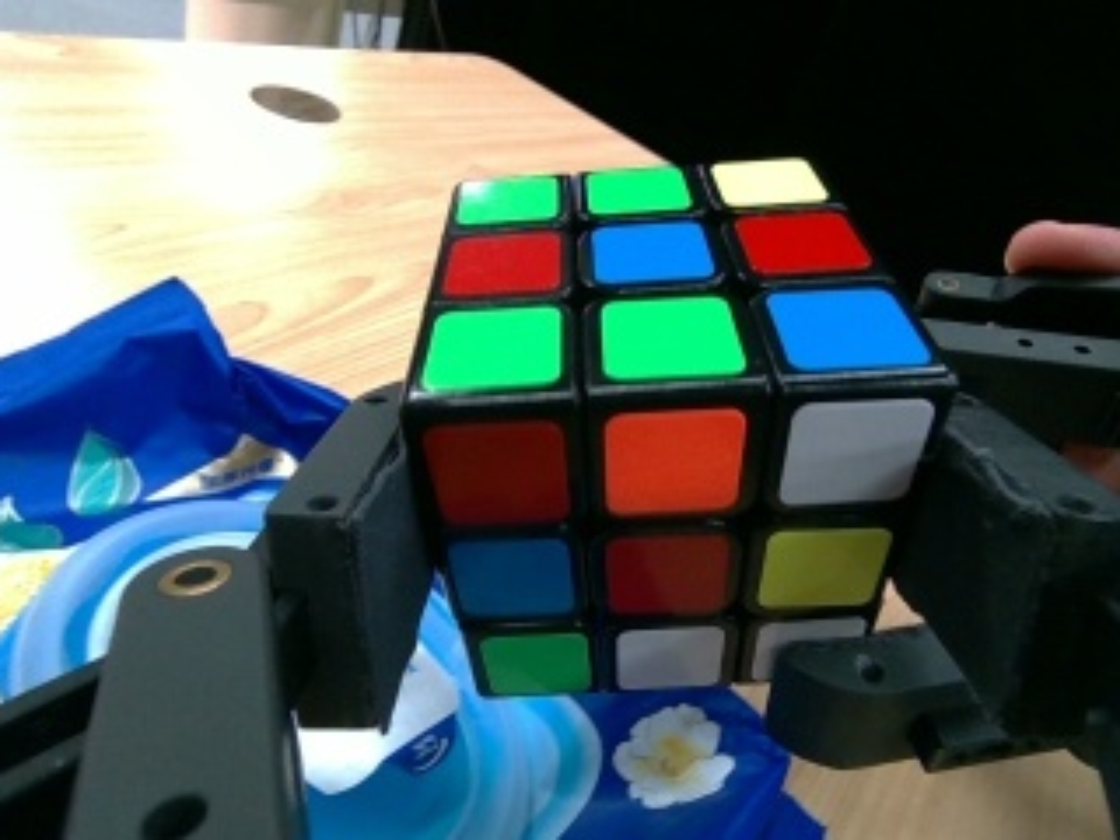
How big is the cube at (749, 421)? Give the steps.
True size: about 5.6 cm
Opposite edges: (408, 442), (946, 409)
Size in pixels = sqrt((946 - 408)^2 + (442 - 409)^2) = 539 px
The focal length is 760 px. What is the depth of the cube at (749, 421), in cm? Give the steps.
Depth = focal length * true size / size in pixels = 760 * 5.6 / 539 = 7.9 cm
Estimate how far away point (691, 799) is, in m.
0.14
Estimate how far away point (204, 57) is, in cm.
42.0
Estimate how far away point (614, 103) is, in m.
1.12
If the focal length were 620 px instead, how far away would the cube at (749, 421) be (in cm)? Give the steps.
Depth = focal length * true size / size in pixels = 620 * 5.6 / 539 = 6.4 cm
